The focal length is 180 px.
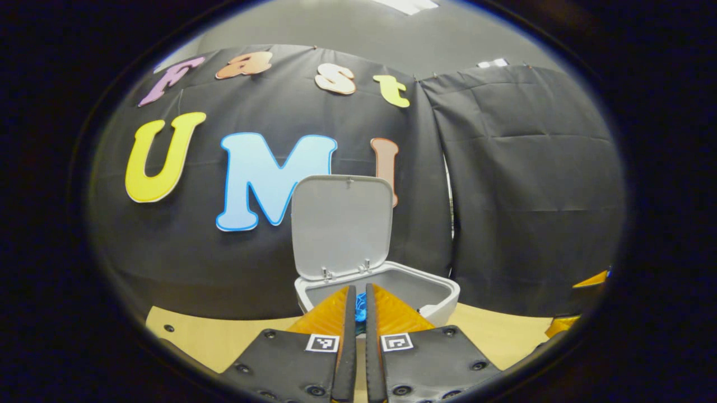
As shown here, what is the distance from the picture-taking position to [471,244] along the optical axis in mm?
710

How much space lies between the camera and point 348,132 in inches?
23.81

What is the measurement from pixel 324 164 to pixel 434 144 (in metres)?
0.646

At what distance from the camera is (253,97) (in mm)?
417

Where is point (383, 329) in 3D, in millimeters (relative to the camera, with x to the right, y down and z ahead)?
(12, 65, 64)

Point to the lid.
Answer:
(340, 225)

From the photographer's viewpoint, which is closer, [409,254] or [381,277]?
[381,277]

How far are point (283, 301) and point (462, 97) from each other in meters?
1.444

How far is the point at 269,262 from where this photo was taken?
0.436 m

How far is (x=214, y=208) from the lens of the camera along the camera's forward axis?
0.368 metres

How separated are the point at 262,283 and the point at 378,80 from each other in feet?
3.605

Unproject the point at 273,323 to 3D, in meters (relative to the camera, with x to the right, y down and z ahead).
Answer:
(-0.261, 0.410, 0.391)

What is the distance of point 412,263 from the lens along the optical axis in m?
0.703

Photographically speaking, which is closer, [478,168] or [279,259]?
[279,259]

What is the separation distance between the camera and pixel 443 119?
2.869 ft

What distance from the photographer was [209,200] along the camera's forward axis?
0.358 meters

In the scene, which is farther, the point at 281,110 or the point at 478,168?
the point at 478,168

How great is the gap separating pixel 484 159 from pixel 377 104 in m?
0.608
